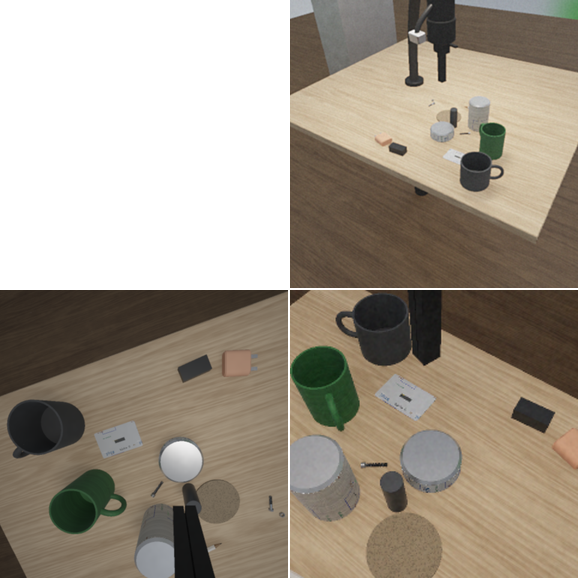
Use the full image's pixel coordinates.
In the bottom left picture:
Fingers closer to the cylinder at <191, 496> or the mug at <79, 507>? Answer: cylinder
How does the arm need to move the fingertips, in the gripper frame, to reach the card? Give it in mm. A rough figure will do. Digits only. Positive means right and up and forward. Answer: [-116, 33, 216]
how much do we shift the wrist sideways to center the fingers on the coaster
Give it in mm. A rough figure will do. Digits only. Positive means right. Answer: 88
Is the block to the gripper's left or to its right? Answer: right
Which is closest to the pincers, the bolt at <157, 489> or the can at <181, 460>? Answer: can
